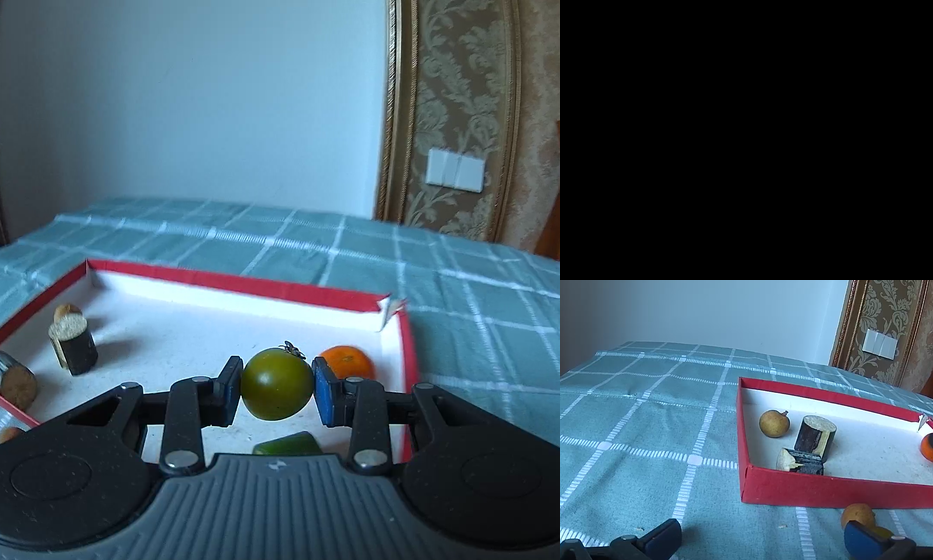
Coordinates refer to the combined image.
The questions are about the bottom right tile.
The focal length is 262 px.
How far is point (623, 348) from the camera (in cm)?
51.0
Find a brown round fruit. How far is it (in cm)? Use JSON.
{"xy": [773, 423], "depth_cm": 25.9}
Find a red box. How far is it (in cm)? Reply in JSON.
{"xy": [840, 488], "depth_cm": 18.6}
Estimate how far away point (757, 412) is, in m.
0.32
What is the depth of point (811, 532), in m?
0.18
